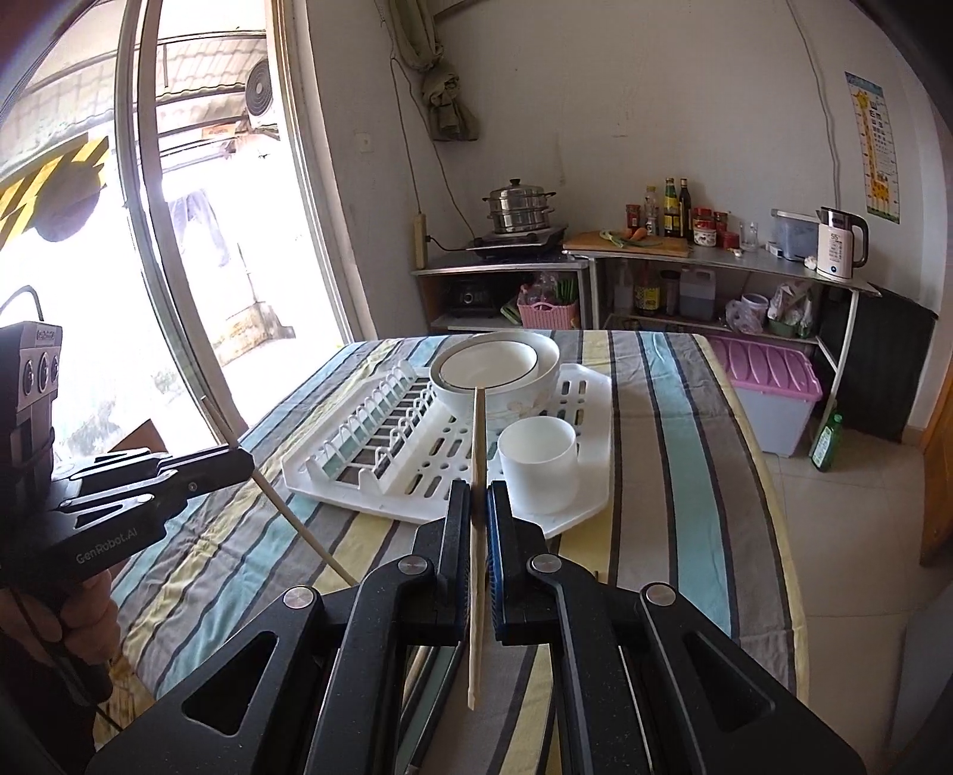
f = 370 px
The actual length of the white cylindrical cup is close to nine centimetres.
In reality, the white cylindrical cup is six centimetres wide.
For the white ceramic bowl at 488,364 versus the white plastic dish rack, the deeper object is the white ceramic bowl.
The photo places the white cylindrical cup at a depth of thirty-two centimetres.
